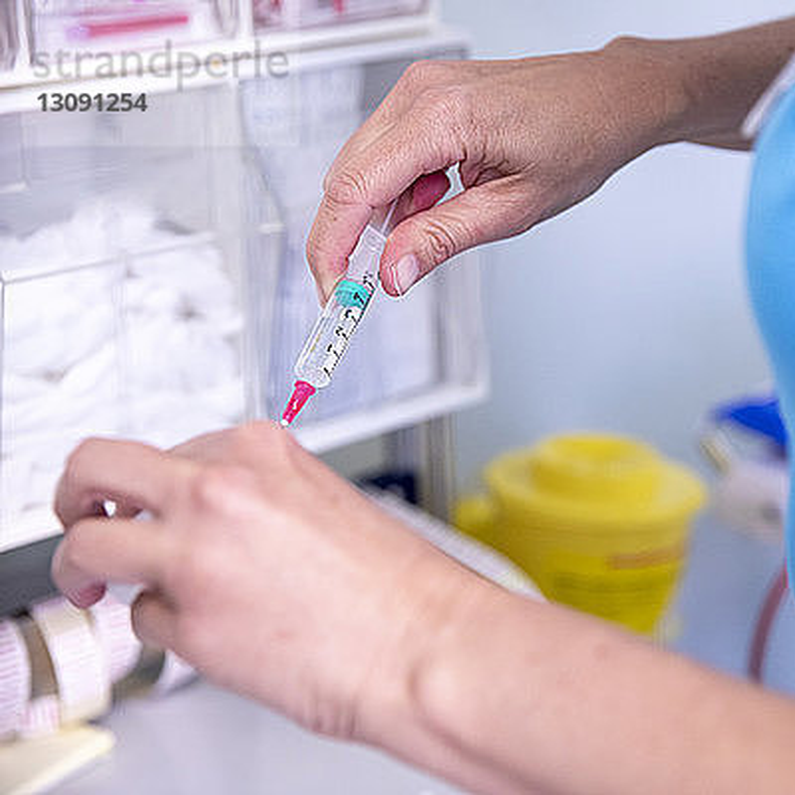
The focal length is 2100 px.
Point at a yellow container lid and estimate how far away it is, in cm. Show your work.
Pixel: (595, 483)
Edges: (485, 474), (702, 491)
Apparent span = sqrt((702 - 485)^2 + (491 - 474)^2) = 218 px
Actual span ≈ 15.2 cm
Distance from the camera = focal length * actual span / apparent span = 2100 * 15.2 / 218 = 146.4 cm
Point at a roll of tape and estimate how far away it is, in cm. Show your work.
Pixel: (74, 660)
Edges: (54, 599), (92, 716)
Apparent span = sqrt((92 - 54)^2 + (716 - 599)^2) = 123 px
Actual span ≈ 7.0 cm
Distance from the camera = focal length * actual span / apparent span = 2100 * 7.0 / 123 = 119.5 cm
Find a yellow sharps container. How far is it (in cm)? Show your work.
Pixel: (591, 523)
Edges: (485, 483), (684, 555)
Apparent span = sqrt((684 - 485)^2 + (555 - 483)^2) = 212 px
Actual span ≈ 14.7 cm
Distance from the camera = focal length * actual span / apparent span = 2100 * 14.7 / 212 = 145.6 cm
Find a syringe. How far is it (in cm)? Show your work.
Pixel: (340, 315)
Edges: (285, 426), (392, 205)
Apparent span = sqrt((392 - 285)^2 + (426 - 205)^2) = 246 px
Actual span ≈ 11.1 cm
Distance from the camera = focal length * actual span / apparent span = 2100 * 11.1 / 246 = 94.8 cm
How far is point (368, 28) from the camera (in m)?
1.256
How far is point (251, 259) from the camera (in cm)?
121.9
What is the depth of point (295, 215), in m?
1.227
